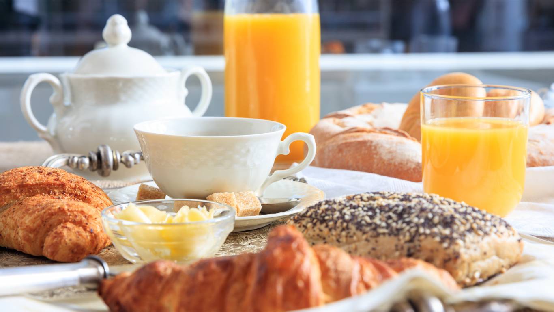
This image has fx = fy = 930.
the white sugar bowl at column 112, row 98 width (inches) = 6.0
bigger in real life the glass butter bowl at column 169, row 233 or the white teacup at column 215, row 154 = white teacup
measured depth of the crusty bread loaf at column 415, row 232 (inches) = 19.8
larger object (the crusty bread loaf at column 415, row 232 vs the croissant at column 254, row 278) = croissant
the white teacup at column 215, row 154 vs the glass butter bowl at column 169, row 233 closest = glass butter bowl
